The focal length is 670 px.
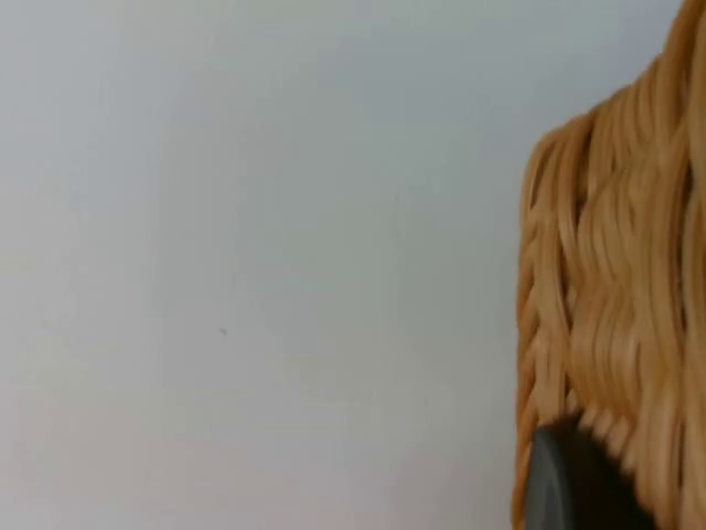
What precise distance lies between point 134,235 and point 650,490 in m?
0.14

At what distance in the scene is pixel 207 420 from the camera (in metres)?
0.18

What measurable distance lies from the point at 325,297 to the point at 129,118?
7.2cm

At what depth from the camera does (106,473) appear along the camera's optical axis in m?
0.18

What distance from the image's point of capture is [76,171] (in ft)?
0.58

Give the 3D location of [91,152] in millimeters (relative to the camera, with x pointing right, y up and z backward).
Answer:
(-69, 32, -177)

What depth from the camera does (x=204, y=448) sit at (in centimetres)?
18.4

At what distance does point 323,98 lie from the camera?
19.9 centimetres

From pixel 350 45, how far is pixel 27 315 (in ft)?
0.38

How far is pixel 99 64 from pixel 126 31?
0.038 ft

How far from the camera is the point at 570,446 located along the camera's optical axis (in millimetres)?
105

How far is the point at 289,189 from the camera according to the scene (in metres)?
0.20

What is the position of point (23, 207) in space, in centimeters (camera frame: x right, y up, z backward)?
(-8.4, 1.8, -17.2)

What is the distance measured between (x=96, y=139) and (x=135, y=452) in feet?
0.27

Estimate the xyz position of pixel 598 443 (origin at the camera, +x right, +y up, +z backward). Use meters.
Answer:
(0.038, -0.026, -0.107)

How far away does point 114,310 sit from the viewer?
0.18 meters

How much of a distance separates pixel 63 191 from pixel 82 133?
0.053 feet

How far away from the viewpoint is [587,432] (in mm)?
110
